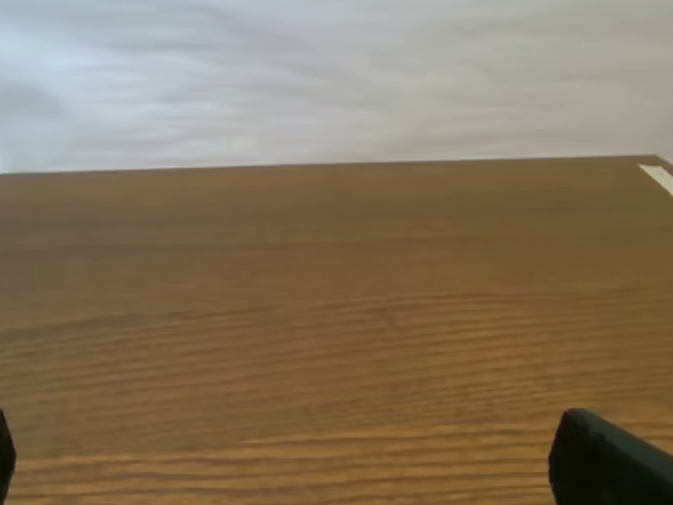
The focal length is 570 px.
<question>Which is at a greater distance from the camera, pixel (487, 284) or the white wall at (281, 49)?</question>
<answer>white wall at (281, 49)</answer>
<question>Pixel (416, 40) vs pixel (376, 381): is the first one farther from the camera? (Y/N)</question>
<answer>Y</answer>
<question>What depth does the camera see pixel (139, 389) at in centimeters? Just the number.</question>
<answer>33.7</answer>
